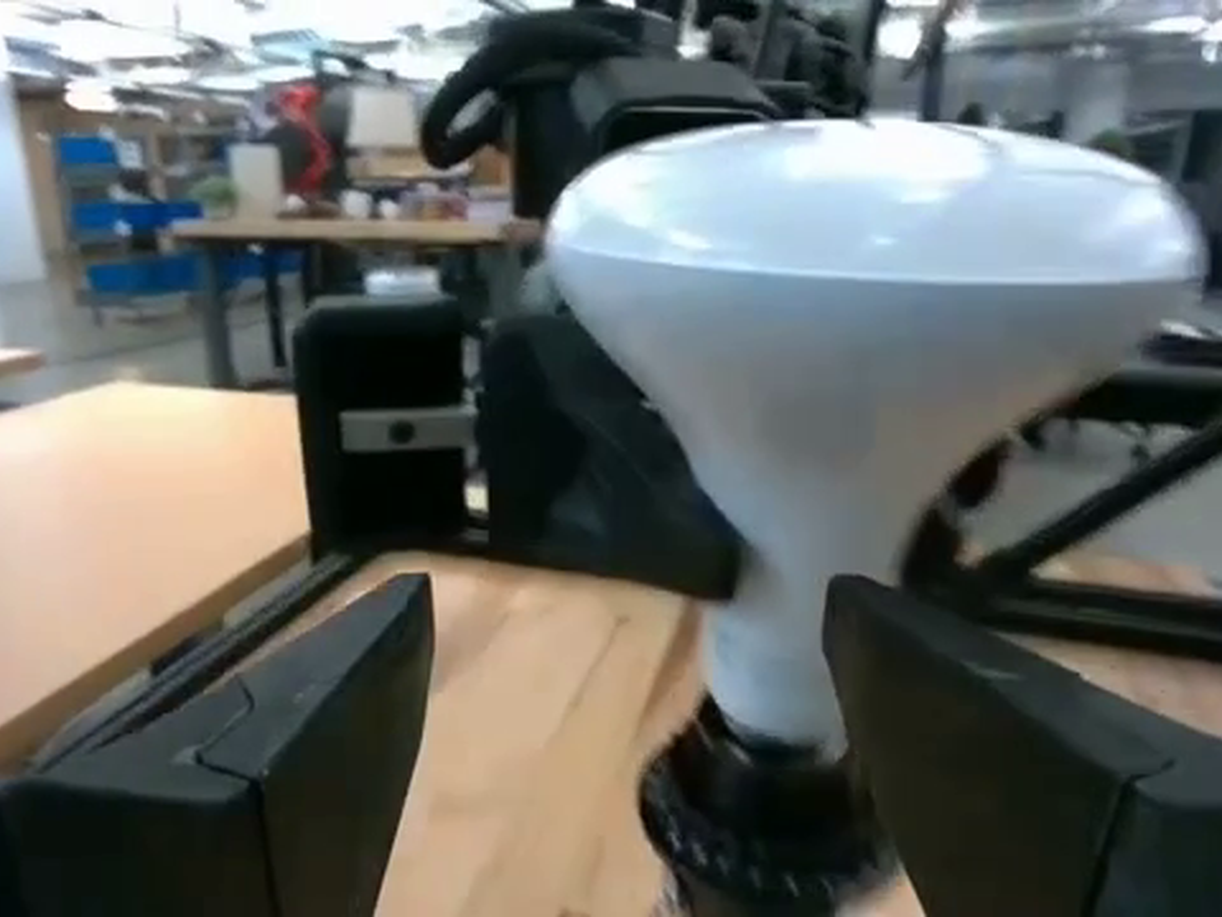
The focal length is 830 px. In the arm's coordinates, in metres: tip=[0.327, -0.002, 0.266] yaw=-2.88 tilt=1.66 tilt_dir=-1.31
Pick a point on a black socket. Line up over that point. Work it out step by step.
Black socket: pixel (754, 813)
Where the gripper would land: below the image
Offset right in the image ~ 0.032 m
Offset up in the image ~ 0.038 m
Image right, in the arm's axes = (cos(yaw), sin(yaw)) = (cos(-2.88), sin(-2.88)) = (-0.966, -0.259)
Image up, in the arm's axes = (-sin(yaw), cos(yaw)) = (0.259, -0.966)
Move = offset right * image right + offset up * image up = 0.032 * (-0.966, -0.259) + 0.038 * (0.259, -0.966) = (-0.021, -0.045) m
Goal = tip + move = (0.327, -0.002) + (-0.021, -0.045) = (0.306, -0.047) m
Length of the move = sqrt((-0.021)**2 + (-0.045)**2) = 0.050 m
Lined up before moving (within 0.02 m)? 0.050 >= 0.02, so no
